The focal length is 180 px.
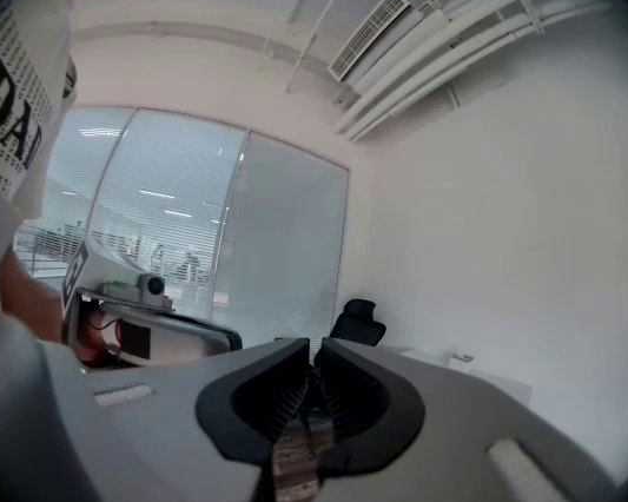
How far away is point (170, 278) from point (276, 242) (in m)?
0.874

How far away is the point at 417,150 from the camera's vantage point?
1355 millimetres

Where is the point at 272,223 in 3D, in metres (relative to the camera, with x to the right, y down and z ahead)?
(-0.341, -0.230, 1.439)

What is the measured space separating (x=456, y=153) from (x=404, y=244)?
2.725ft

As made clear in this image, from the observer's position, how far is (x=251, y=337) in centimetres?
131.5

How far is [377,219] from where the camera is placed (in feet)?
5.688

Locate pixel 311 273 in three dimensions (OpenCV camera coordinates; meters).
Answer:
(-0.021, 0.204, 1.562)

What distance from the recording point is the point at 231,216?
4.282ft

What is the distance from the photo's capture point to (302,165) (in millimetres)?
1575

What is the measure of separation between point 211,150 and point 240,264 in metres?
0.993

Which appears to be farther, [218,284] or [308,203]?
[308,203]

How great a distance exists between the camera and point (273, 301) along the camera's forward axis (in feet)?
4.629

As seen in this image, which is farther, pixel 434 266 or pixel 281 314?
pixel 281 314

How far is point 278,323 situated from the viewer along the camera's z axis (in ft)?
4.648

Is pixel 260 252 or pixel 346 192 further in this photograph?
pixel 346 192

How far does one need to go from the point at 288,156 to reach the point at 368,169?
37.42 inches

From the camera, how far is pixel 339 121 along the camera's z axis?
5.274 ft

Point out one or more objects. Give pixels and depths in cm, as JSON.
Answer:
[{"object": "tissue box", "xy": [460, 361], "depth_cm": 80.0}]
